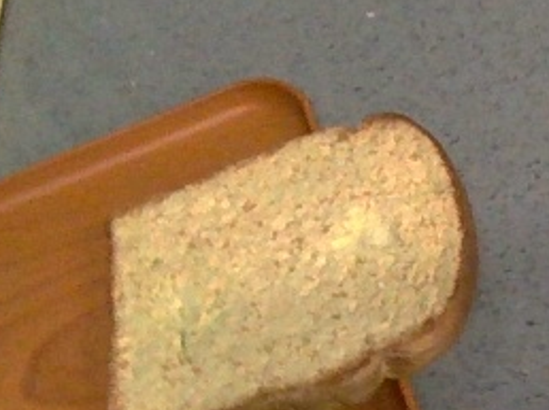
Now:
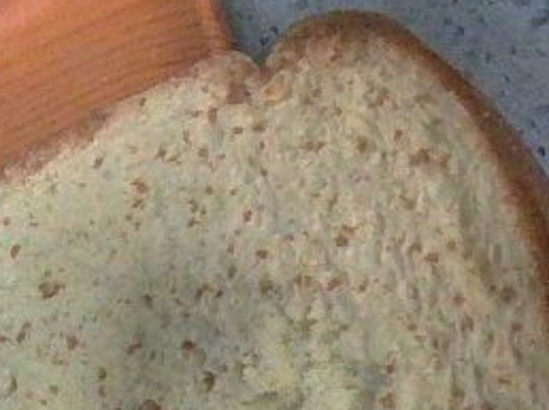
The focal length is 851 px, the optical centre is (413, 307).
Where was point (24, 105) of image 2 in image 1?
[204, 162]
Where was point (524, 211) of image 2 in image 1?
[448, 169]
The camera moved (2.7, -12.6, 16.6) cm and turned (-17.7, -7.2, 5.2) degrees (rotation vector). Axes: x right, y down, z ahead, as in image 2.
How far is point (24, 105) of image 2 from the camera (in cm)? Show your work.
Match in image 1: (204, 162)
Lens distortion: small
Without the rotation = (204, 162) rotated by (17.7, 7.2, -5.2) degrees = (274, -108)
Parallax in x = 274 - 24 = 250 px
Pixels from centre = 274 - 413 = -139 px
Depth = (focal length * move right - pixels from centre * move ahead) / parallax = (851 * 2.7 - (-139) * 16.6) / 250 = (2297.7 - (-2307.4)) / 250 = 4605.1 / 250 = 18.4 cm
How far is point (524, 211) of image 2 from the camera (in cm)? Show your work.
Match in image 1: (448, 169)
Lens distortion: small
Without the rotation = (448, 169) rotated by (17.7, 7.2, -5.2) degrees = (539, -137)
Parallax in y = -137 - 211 = -348 px
Pixels from centre = -137 - 307 = -444 px
Depth = (focal length * move down - pixels from centre * move ahead) / parallax = (851 * (-12.6) - (-444) * 16.6) / (-348) = (-10722.6 - (-7370.4)) / (-348) = -3352.2 / (-348) = 9.6 cm
